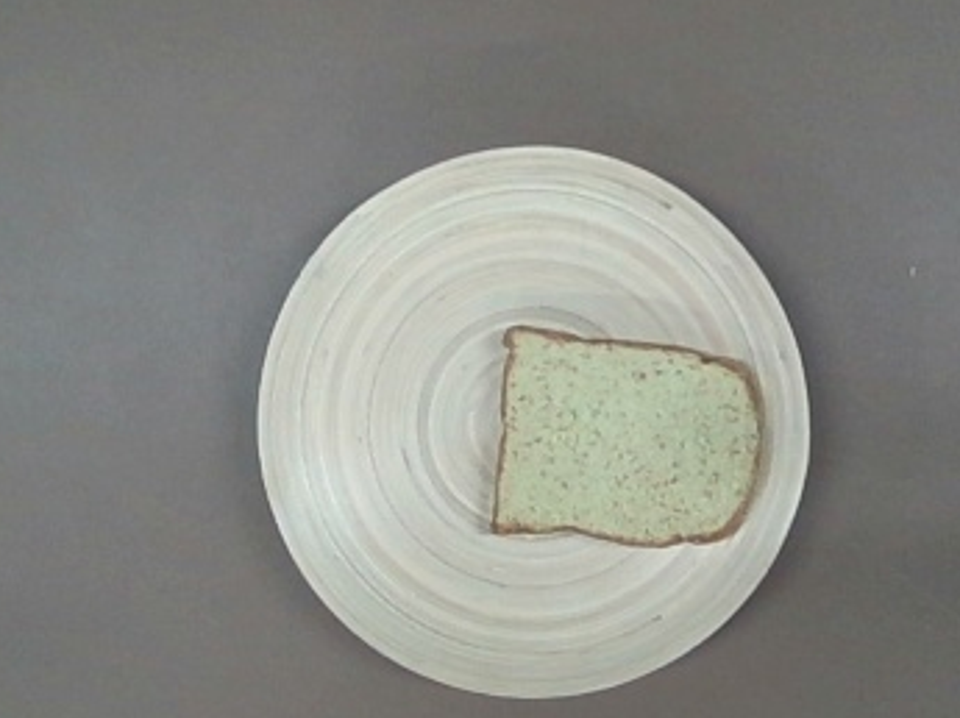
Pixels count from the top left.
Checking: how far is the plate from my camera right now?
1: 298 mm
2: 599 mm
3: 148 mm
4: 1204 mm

2: 599 mm

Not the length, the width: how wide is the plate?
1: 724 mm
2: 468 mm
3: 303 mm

3: 303 mm

